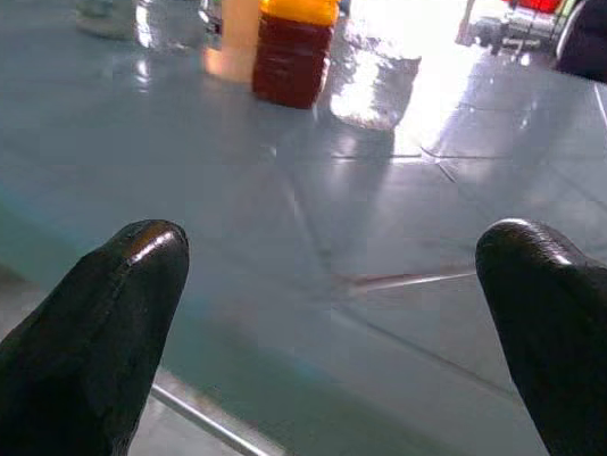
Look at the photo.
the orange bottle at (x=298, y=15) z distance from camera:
306 mm.
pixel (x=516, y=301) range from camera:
87 mm.
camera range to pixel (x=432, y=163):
300 mm.
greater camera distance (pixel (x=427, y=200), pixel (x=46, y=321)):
Pixel (x=427, y=200).
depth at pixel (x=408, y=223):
225 mm.
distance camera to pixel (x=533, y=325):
81 mm.
